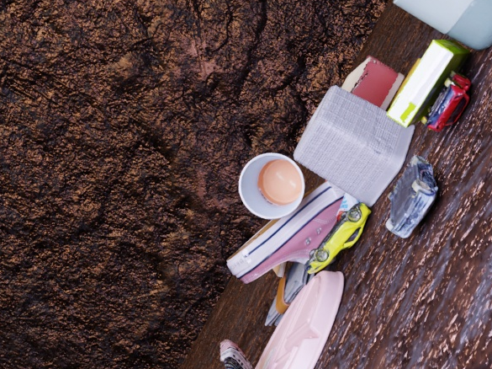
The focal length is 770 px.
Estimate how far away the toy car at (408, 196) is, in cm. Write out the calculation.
Endpoints: (431, 165), (390, 231)
Real size ≈ 6.8 cm
Apparent size = √((431 - 390)² + (231 - 165)²) = 78 px
Depth = focal length × real size / apparent size = 770 × 6.8 / 78 = 67.1 cm
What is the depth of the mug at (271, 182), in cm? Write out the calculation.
Endpoints: (238, 185), (305, 185)
Real size ≈ 8.4 cm
Apparent size = 305 - 238 = 67 px
Depth = focal length × real size / apparent size = 770 × 8.4 / 67 = 96.5 cm
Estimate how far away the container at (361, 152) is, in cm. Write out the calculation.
Endpoints: (309, 120), (399, 170)
Real size ≈ 12.5 cm
Apparent size = √((399 - 309)² + (170 - 120)²) = 103 px
Depth = focal length × real size / apparent size = 770 × 12.5 / 103 = 93.4 cm
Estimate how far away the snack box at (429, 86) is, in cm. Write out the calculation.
Endpoints: (455, 41), (395, 121)
Real size ≈ 10.3 cm
Apparent size = √((455 - 395)² + (121 - 41)²) = 100 px
Depth = focal length × real size / apparent size = 770 × 10.3 / 100 = 79.3 cm
